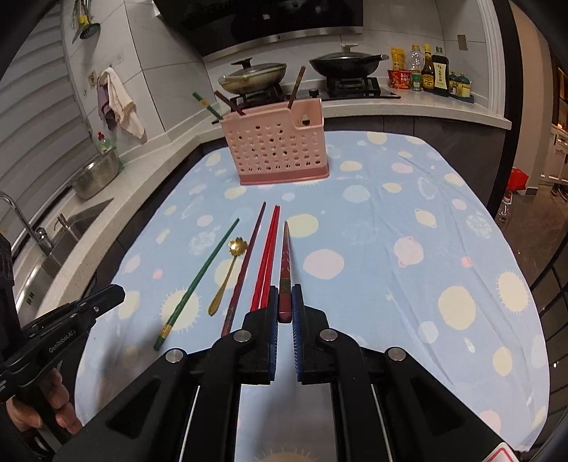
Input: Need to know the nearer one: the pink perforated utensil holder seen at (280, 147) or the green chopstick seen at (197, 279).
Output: the green chopstick
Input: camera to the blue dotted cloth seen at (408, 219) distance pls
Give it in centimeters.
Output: around 28.3 cm
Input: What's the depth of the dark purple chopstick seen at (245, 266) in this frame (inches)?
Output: around 11.2 in
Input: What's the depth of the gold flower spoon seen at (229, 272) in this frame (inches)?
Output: around 11.1 in
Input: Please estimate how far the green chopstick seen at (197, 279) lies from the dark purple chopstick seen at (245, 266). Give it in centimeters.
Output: around 7.1 cm
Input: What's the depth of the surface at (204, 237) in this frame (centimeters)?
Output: around 34.4 cm
